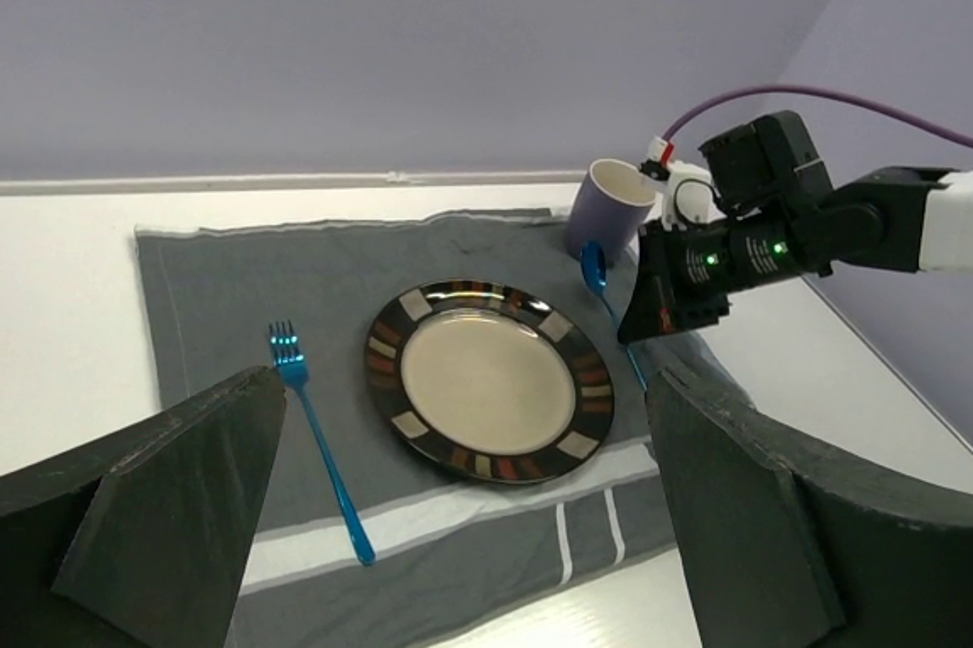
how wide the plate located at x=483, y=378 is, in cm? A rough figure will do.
22 centimetres.
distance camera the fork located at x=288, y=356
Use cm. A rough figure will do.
54 centimetres.
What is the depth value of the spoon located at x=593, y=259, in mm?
718 millimetres.
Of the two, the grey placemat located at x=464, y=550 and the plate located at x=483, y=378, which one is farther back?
The plate.
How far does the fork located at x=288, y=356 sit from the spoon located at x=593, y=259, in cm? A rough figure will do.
34 centimetres.
